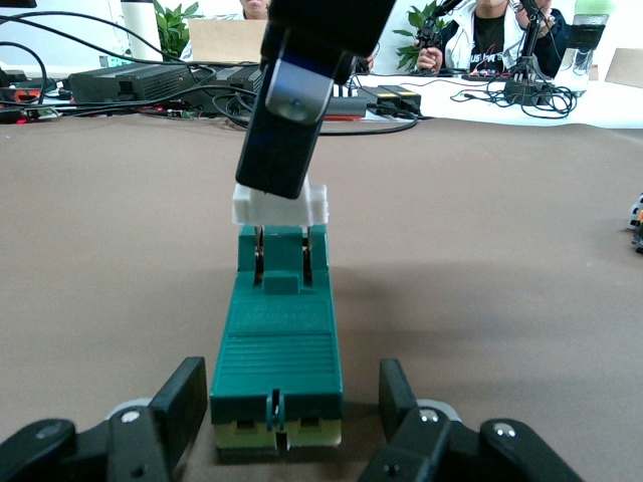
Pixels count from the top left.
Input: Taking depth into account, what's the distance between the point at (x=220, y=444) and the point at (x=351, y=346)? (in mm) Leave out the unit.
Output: 72
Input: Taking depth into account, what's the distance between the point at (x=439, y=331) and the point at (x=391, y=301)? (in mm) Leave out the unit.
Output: 31
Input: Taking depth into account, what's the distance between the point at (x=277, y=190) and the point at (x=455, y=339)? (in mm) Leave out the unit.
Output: 112
